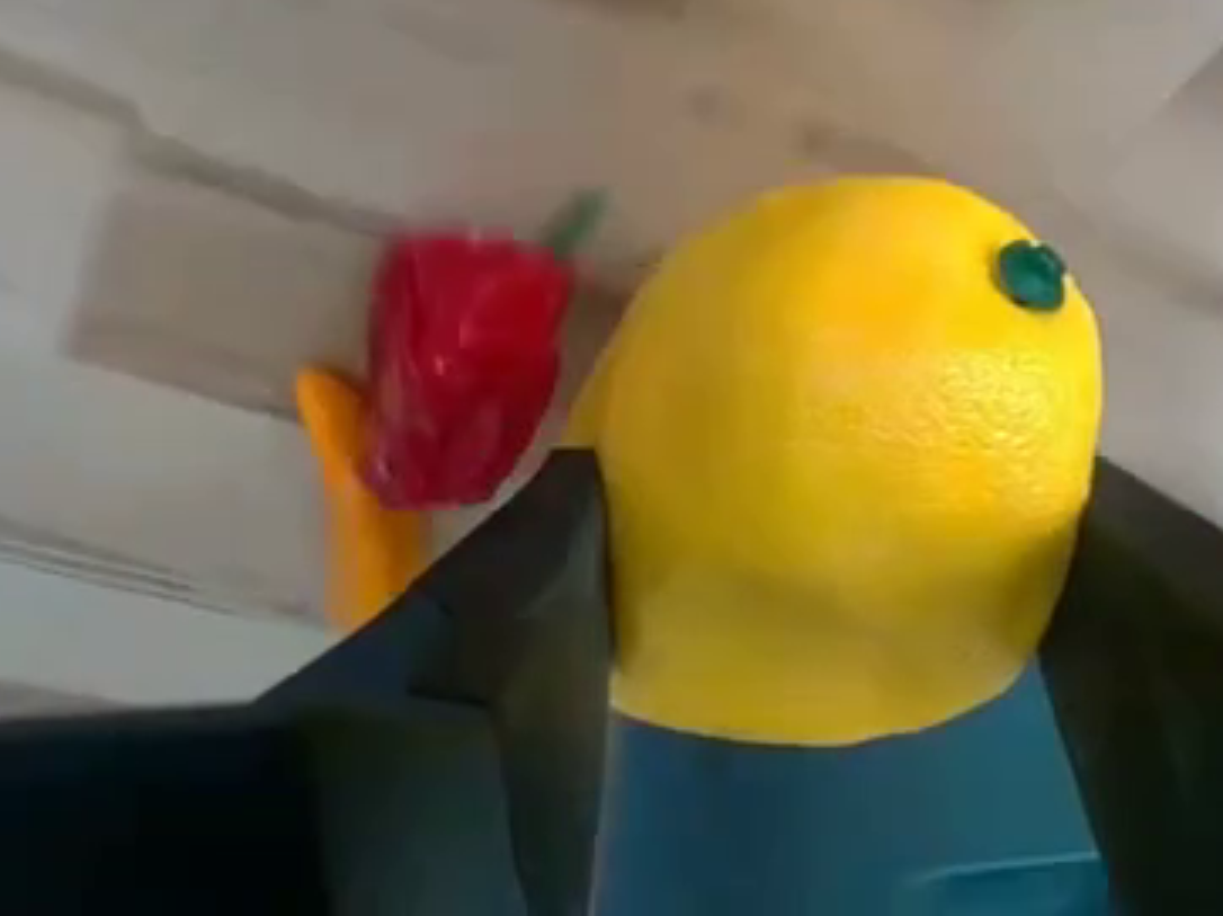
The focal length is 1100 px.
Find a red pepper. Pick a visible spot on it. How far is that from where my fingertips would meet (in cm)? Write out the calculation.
Where the fingertips would meet: at (851, 498), depth ≈ 10.9 cm
Red pepper: at (471, 288), depth ≈ 12.3 cm
Ahead = object depth - fingertip depth = 12.3 - 10.9 = 1.4 cm
Right of the fingertips ≈ -4.1 cm
Down from the fingertips ≈ -2.1 cm
Distance = √(ahead² + right² + down²) = √(1.4² + (-4.1)² + (-2.1)²) = 4.8 cm
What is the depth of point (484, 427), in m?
0.126
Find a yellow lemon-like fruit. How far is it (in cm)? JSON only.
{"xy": [839, 410], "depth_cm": 8.7}
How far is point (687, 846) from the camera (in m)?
0.157
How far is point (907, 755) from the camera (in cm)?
15.5
